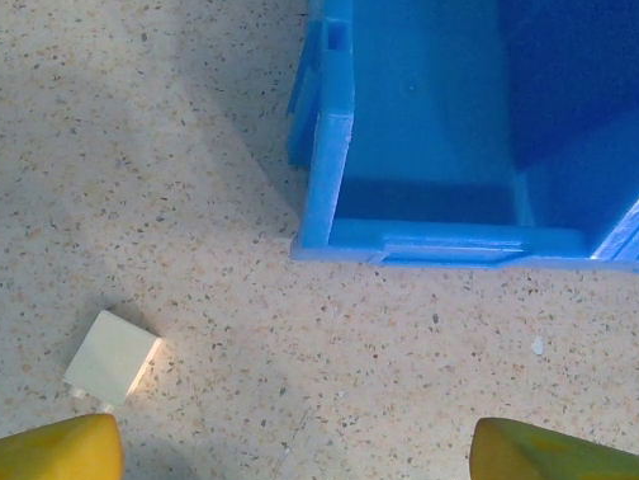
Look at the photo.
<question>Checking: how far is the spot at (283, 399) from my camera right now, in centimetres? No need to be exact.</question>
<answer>26 cm</answer>
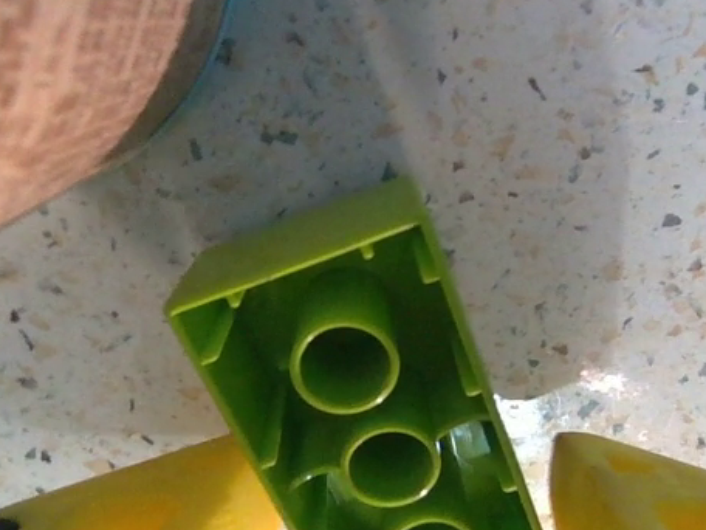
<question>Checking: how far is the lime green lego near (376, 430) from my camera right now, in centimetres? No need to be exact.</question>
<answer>8 cm</answer>
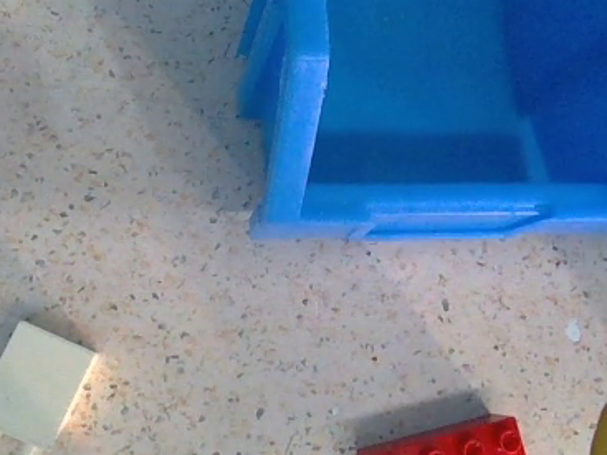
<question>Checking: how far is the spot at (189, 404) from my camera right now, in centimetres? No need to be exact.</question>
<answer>26 cm</answer>
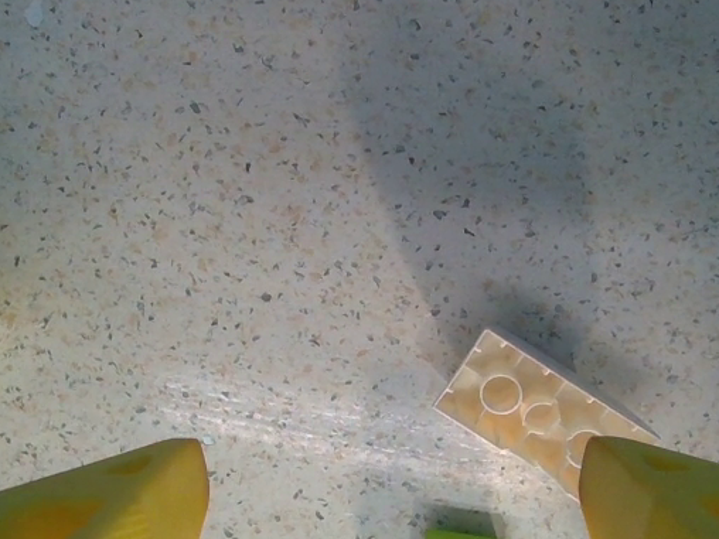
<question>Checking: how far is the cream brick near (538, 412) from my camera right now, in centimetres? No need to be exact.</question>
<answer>17 cm</answer>
